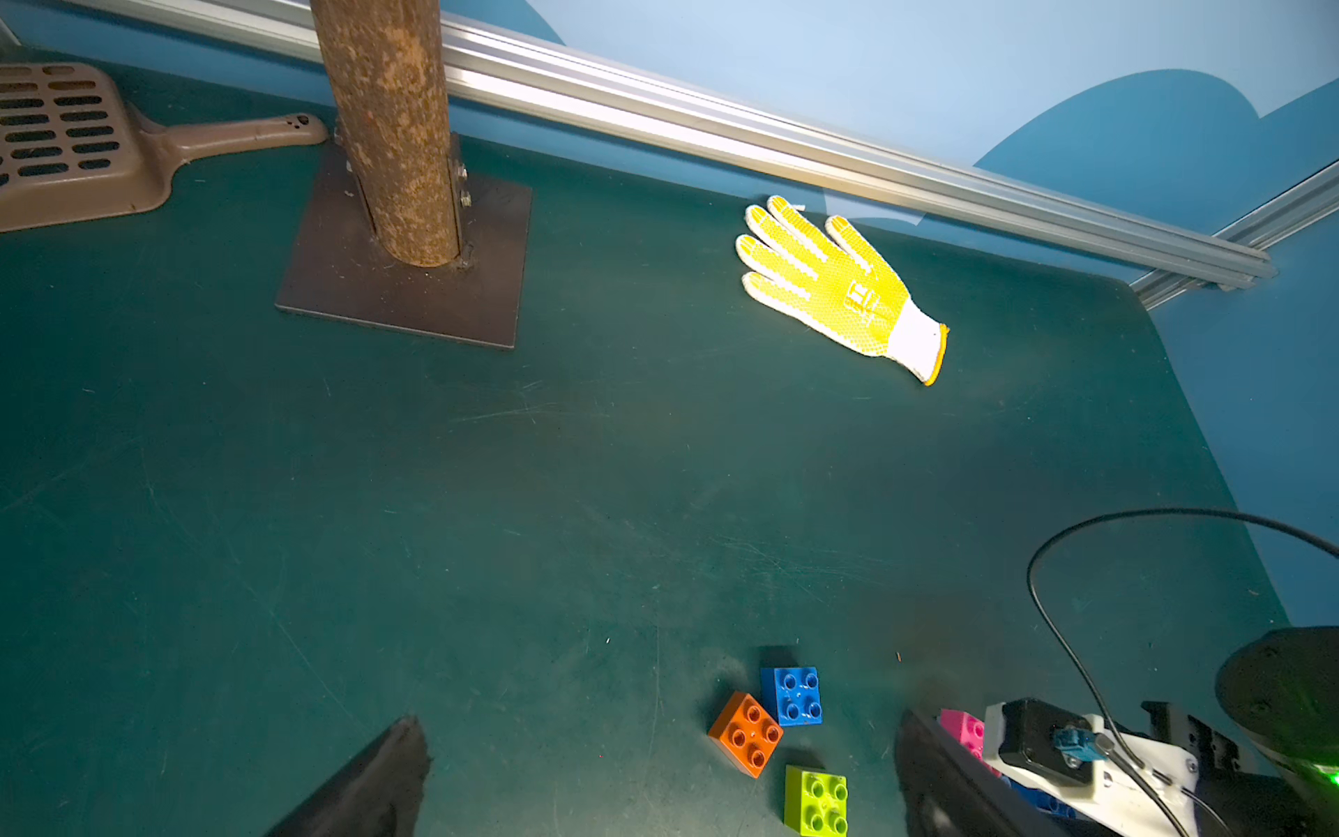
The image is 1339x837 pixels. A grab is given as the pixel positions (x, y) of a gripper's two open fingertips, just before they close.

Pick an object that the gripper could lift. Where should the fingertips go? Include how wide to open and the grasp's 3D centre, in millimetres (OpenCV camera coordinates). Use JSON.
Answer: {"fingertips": [[747, 662], [772, 764]], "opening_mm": 56, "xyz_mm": [62, 160, 296]}

